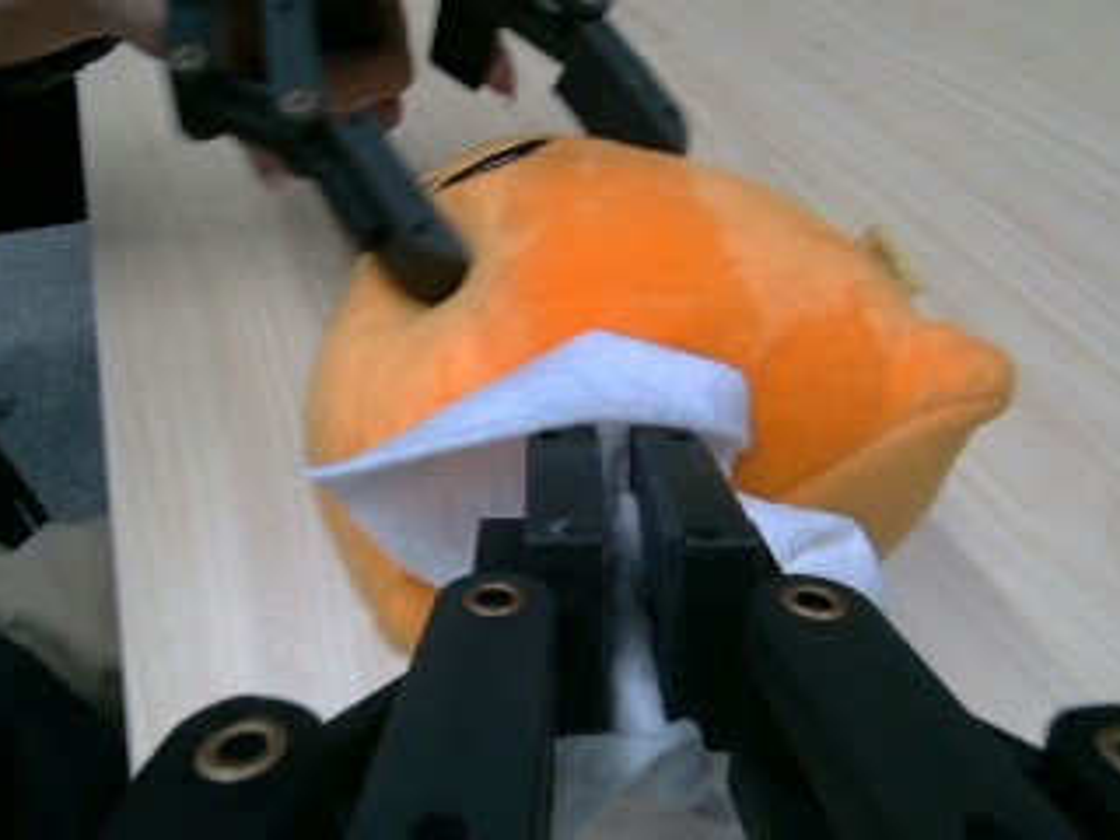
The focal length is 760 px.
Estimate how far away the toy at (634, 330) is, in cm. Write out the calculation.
Real span ≈ 12.1 cm
Edges: (352, 285), (1008, 391)
Span in pixels = √((1008 − 352)² + (391 − 285)²) = 665 px
Distance = focal length × real span ÷ span in pixels = 760 × 12.1 ÷ 665 = 13.8 cm
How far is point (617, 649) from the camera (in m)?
0.086
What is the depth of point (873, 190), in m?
0.289
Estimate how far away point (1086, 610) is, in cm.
17.9
